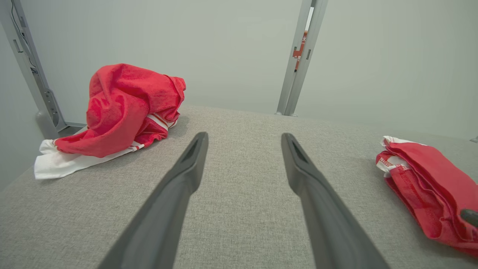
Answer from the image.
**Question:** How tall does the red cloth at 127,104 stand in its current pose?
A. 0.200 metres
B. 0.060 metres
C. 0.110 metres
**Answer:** C

